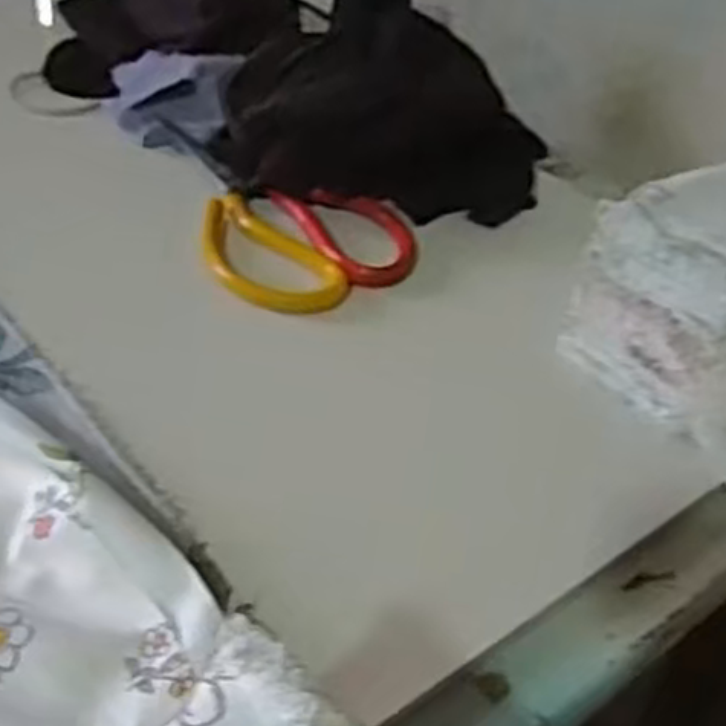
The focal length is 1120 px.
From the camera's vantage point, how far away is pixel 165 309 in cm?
53.5

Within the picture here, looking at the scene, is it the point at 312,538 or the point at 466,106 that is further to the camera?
the point at 466,106

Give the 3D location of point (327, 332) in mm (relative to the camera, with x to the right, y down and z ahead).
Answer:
(-17, -14, 536)

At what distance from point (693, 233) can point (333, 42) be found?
244 mm

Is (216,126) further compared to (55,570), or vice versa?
(216,126)

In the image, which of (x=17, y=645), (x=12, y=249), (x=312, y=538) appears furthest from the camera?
(x=12, y=249)

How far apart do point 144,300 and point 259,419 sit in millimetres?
95

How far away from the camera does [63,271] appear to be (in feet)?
1.802

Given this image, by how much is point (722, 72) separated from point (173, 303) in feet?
1.117

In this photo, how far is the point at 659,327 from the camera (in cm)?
49.8

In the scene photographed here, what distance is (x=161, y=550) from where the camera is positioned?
0.390 meters

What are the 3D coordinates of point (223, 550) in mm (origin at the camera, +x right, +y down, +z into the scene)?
(-53, 72, 424)

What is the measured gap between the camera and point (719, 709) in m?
0.785

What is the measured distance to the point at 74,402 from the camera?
479mm

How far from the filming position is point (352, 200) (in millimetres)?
607

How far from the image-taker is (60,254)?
0.562 m

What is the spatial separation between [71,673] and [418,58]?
1.249 feet

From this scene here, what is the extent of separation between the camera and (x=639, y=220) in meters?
0.495

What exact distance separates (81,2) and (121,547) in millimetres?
465

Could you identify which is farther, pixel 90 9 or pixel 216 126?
pixel 90 9

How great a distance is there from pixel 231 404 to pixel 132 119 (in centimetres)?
23.8

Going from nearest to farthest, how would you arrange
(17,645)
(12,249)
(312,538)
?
(17,645), (312,538), (12,249)

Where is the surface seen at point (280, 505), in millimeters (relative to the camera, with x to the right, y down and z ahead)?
(-34, 58, 453)
